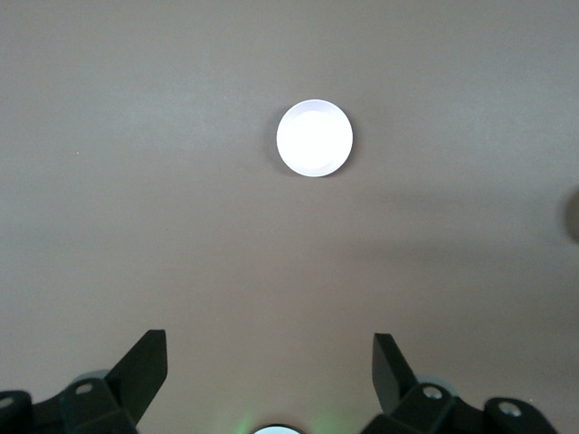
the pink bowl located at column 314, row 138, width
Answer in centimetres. 12 centimetres
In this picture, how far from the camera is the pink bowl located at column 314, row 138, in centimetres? 59 centimetres
